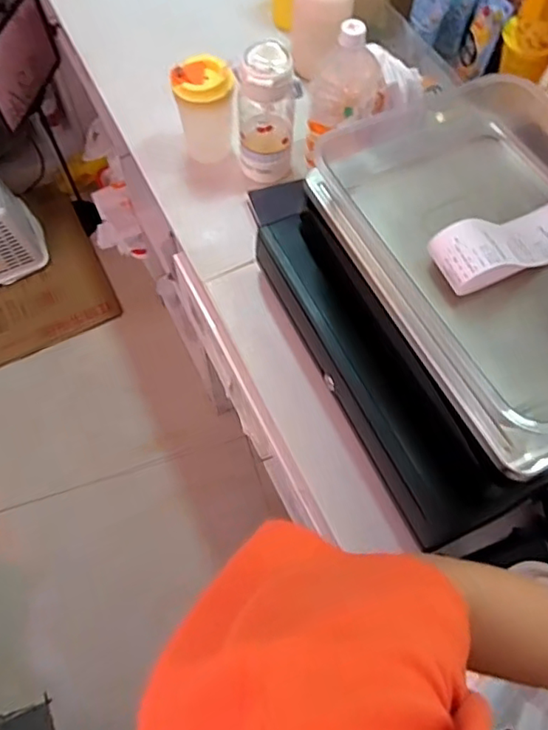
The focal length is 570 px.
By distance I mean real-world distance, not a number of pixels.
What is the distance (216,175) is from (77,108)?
0.881m

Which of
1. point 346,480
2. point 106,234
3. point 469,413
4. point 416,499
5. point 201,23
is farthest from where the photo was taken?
point 106,234

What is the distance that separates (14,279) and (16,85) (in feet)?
1.627

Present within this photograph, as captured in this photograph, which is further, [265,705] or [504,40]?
[504,40]

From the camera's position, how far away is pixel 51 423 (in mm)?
1497

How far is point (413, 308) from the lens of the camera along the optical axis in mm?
542

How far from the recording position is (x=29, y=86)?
4.086 ft

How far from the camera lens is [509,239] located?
1.829 ft

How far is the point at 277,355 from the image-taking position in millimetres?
711

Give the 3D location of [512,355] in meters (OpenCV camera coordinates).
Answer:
(0.219, -0.012, 0.529)

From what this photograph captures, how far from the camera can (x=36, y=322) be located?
59.71 inches

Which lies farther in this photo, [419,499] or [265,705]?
[419,499]

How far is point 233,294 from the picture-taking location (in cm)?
73.7

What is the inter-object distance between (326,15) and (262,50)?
19.1 cm

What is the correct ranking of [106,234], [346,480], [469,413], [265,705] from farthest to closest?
[106,234] → [346,480] → [469,413] → [265,705]

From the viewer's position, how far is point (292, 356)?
70.9 cm

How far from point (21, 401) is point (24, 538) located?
33.5 centimetres

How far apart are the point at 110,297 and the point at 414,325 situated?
3.790 feet

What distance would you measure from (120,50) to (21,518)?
109.9cm

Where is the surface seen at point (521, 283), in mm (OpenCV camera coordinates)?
(239, -82, 551)

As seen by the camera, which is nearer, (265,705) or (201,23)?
(265,705)

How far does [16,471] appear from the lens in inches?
56.84

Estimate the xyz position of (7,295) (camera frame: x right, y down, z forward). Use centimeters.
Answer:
(-70.2, -19.0, 148.1)
